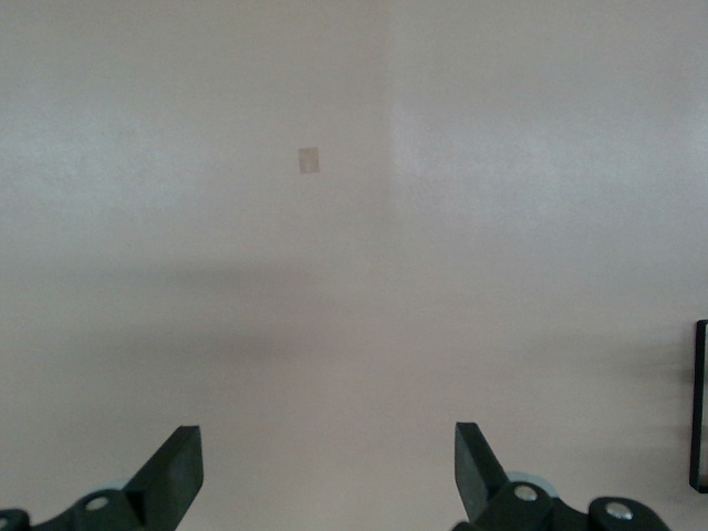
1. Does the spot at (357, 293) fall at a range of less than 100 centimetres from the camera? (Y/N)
Y
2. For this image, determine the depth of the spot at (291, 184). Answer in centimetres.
52.0 centimetres
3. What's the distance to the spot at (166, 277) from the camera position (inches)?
21.3 inches
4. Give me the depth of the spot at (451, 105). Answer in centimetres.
50.1 centimetres
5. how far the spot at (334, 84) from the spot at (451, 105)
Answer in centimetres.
14.0 centimetres
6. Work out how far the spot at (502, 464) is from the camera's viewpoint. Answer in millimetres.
561 millimetres
